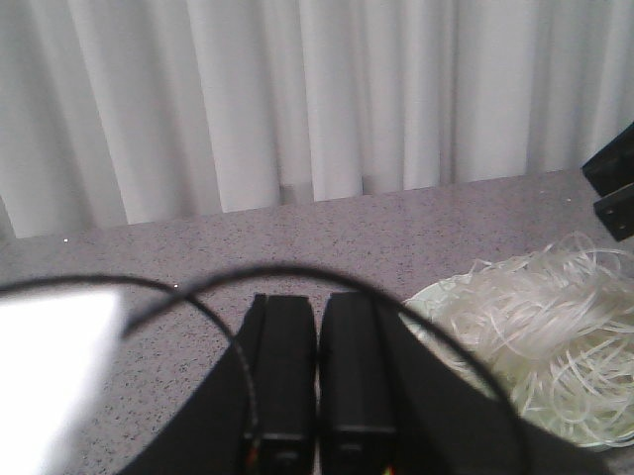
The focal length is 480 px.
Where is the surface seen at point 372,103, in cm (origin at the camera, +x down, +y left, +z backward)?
(-15.6, -7.6, -67.4)

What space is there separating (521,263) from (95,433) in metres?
0.320

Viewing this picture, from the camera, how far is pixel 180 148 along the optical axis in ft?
2.246

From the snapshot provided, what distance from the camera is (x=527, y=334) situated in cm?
29.0

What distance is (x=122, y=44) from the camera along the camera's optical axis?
592 mm

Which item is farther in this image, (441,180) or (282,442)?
(441,180)

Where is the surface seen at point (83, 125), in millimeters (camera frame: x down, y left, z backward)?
(-123, 318, -665)

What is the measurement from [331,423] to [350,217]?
548 millimetres

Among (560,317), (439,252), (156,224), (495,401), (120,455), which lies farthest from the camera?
(156,224)

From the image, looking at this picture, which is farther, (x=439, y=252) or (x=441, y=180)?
(x=441, y=180)

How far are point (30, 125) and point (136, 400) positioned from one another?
0.439 metres

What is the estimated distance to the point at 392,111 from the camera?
67.1 cm

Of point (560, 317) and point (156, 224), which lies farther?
point (156, 224)

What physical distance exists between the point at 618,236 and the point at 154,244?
50.4cm

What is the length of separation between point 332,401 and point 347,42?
0.601 metres

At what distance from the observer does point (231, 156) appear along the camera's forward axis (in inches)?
25.61

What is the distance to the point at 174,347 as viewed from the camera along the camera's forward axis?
0.422 m

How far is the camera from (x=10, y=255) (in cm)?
63.1

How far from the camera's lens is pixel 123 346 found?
0.431 metres

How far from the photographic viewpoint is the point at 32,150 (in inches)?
25.47

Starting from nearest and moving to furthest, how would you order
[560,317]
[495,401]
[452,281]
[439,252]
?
[495,401]
[560,317]
[452,281]
[439,252]

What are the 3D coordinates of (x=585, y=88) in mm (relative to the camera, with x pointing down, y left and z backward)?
(-174, -368, -672)

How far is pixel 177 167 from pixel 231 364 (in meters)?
0.640
